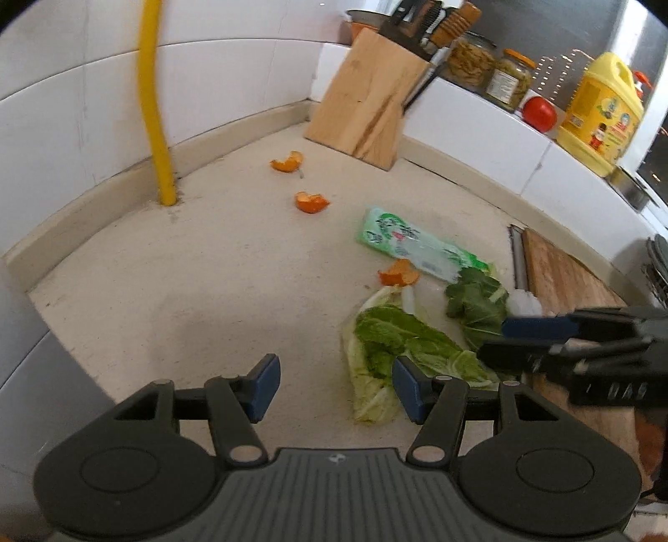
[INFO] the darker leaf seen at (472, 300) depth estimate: 265 millimeters.
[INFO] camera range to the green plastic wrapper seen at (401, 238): 332 millimeters.
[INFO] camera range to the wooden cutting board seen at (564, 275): 373 millimeters.
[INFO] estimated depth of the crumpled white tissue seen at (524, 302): 255 millimeters.
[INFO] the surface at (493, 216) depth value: 473 millimeters.
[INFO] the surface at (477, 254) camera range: 374 millimeters.
